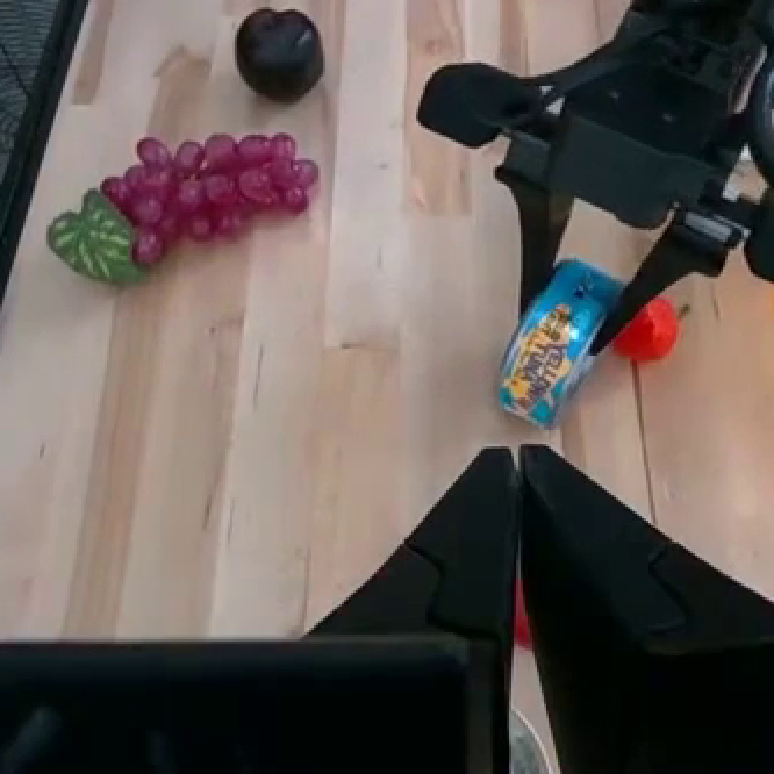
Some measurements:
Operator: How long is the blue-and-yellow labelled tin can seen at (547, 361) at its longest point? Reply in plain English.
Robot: The true length of the blue-and-yellow labelled tin can seen at (547, 361), not its pixel size, is 3.2 inches.
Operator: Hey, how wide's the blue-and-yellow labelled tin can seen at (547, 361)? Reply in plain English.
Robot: In reality, the blue-and-yellow labelled tin can seen at (547, 361) is 1.6 inches wide.
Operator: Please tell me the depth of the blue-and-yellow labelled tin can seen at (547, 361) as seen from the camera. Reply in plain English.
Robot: In camera coordinates, the blue-and-yellow labelled tin can seen at (547, 361) has a depth of 14.0 inches.
